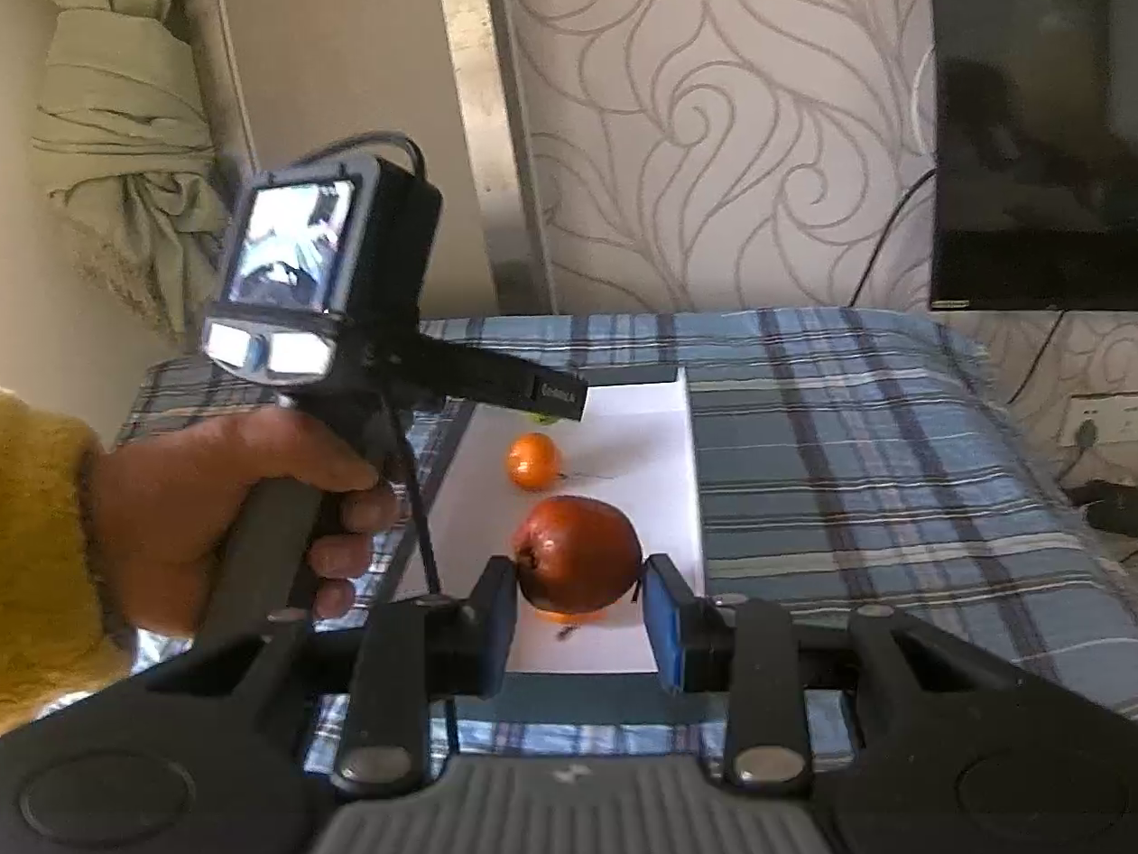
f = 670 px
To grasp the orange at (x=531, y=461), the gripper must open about 3.8 cm.
